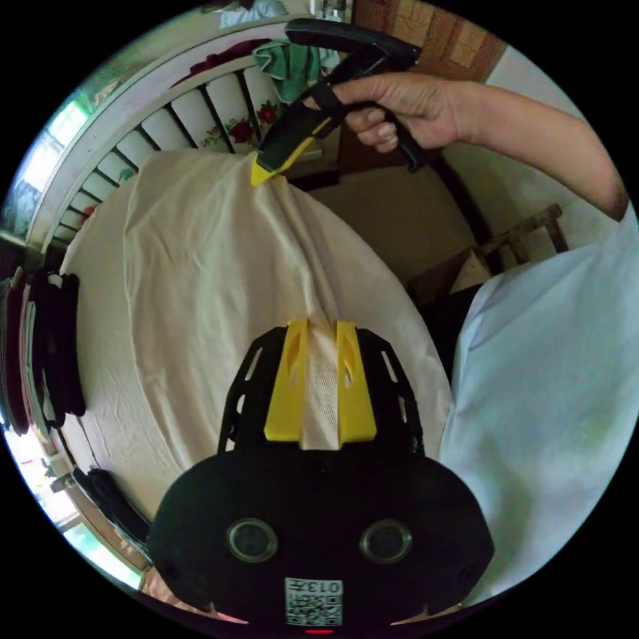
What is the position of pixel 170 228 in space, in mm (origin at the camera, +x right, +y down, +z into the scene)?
(-152, -97, 135)

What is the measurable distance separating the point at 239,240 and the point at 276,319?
0.231 feet

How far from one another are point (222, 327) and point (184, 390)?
0.076 metres

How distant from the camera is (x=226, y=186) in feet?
0.437

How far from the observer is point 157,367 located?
0.430 ft

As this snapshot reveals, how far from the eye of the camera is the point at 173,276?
0.444ft

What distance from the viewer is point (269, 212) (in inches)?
5.29

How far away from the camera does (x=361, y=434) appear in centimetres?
6.2

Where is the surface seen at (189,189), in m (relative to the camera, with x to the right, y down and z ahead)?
(-0.138, -0.141, 0.134)

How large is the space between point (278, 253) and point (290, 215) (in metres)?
0.034

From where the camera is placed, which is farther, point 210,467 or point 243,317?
point 243,317

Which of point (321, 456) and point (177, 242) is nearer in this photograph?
point (321, 456)

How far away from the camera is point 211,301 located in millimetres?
133

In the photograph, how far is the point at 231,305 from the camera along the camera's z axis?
0.429 feet

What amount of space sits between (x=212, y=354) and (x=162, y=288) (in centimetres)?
8.4

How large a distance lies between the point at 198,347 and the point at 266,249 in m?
0.098

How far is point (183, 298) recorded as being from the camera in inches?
5.35

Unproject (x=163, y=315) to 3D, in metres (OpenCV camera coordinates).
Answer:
(-0.149, -0.010, 0.139)

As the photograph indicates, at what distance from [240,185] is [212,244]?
0.062 metres

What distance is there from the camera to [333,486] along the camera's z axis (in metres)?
0.041
